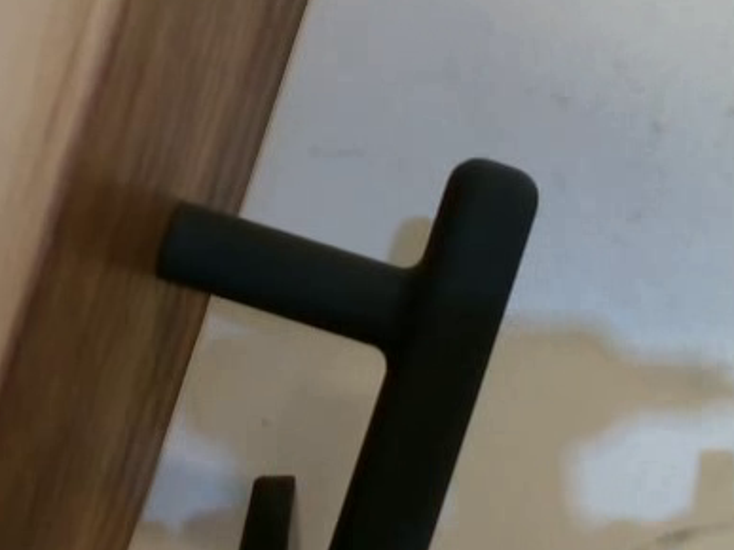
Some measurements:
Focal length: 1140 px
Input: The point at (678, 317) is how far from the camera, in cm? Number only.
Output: 25
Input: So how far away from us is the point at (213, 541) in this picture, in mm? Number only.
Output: 247
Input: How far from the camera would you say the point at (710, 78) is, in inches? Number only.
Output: 10
